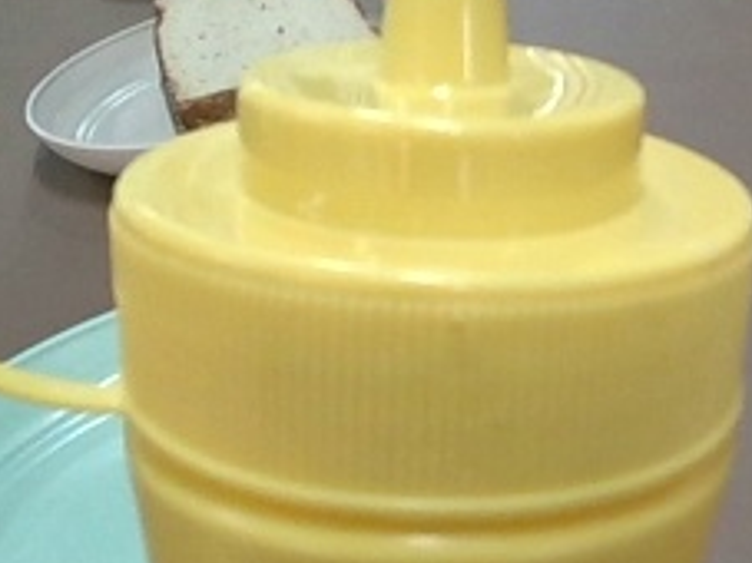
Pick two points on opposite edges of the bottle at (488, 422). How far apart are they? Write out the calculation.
Physical size ≈ 5.0 cm
Edges: (124, 422), (737, 422)
Apparent size = 737 - 124 = 613 px
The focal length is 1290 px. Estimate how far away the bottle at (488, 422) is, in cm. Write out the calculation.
Depth = focal length · physical size / apparent size = 1290 · 5.0 / 613 = 10.5 cm
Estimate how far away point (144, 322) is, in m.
0.099
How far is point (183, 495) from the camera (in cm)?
10.1
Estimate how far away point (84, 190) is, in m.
0.568
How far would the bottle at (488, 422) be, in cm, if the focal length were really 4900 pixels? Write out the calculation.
Depth = focal length · physical size / apparent size = 4900 · 5.0 / 613 = 40.0 cm
